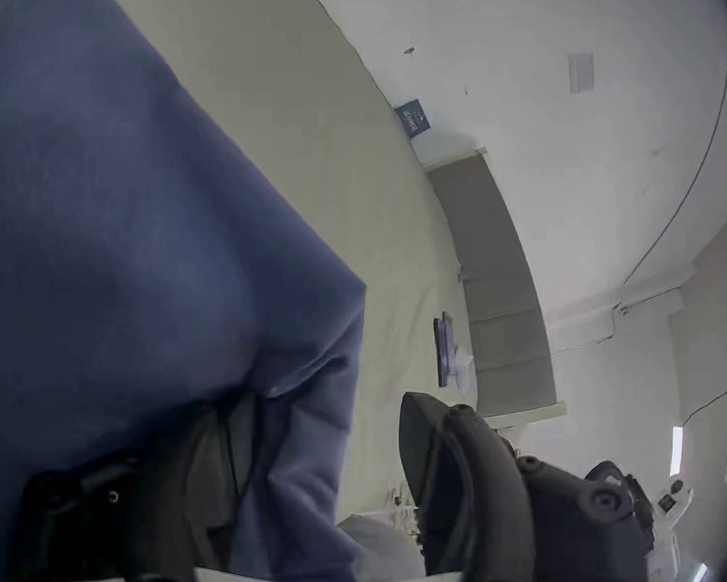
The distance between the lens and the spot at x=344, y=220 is 10.2 in.
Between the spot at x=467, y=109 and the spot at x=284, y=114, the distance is 46.9 in.
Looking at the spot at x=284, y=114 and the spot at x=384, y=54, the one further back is the spot at x=384, y=54.
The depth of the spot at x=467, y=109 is 40.0 in.
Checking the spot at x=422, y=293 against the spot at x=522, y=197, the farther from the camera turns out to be the spot at x=522, y=197.
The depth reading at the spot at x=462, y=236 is 41.3 in.
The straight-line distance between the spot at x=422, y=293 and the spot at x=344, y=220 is 11.2 in.
